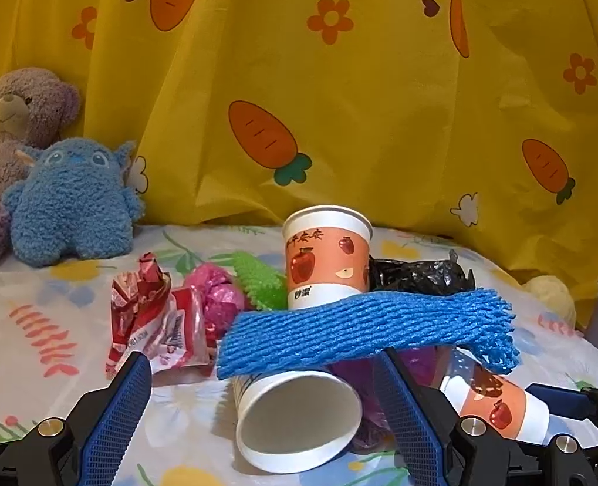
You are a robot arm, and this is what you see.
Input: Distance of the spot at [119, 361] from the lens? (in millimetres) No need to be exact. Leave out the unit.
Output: 206
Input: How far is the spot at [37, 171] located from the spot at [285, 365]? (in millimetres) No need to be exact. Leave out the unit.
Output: 428
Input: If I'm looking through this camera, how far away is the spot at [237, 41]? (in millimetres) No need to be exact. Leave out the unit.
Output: 472
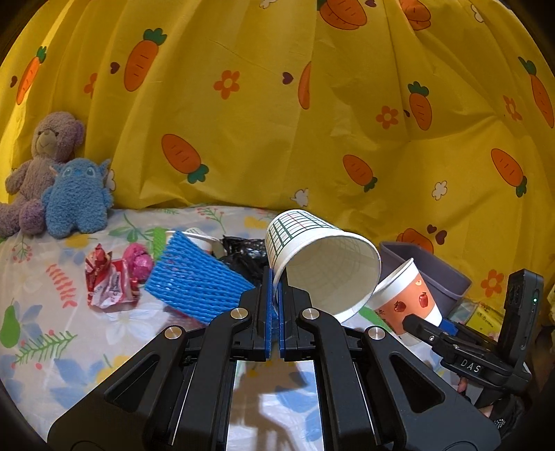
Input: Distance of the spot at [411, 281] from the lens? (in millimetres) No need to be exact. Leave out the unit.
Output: 170
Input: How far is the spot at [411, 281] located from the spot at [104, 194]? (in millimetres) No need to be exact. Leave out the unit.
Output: 589
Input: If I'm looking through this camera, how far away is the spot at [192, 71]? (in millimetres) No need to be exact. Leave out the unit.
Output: 409
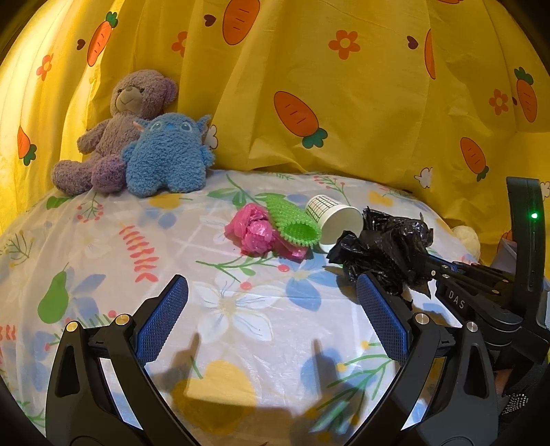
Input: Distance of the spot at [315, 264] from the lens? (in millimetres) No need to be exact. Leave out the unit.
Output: 253
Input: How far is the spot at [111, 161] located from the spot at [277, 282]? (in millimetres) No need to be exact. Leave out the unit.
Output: 364
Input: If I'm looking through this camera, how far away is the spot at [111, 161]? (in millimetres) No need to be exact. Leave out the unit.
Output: 297
